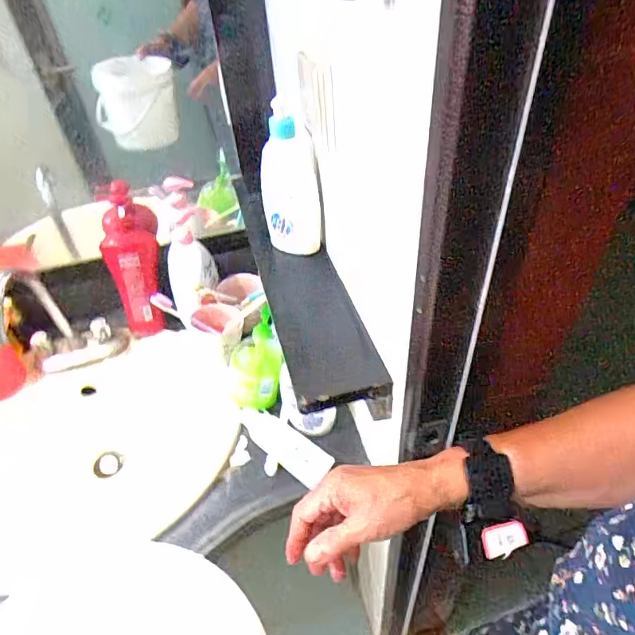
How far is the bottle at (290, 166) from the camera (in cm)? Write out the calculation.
Endpoints: (281, 97), (296, 255)
Physical size ≈ 20.7 cm
Apparent size = √((296 - 281)² + (255 - 97)²) = 159 px
Focal length ≈ 470 px
Depth = focal length × physical size / apparent size = 470 × 20.7 / 159 = 61.2 cm
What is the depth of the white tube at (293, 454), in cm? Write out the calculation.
Endpoints: (241, 409), (322, 478)
Physical size ≈ 16.7 cm
Apparent size = √((322 - 241)² + (478 - 409)²) = 106 px
Depth = focal length × physical size / apparent size = 470 × 16.7 / 106 = 74.0 cm
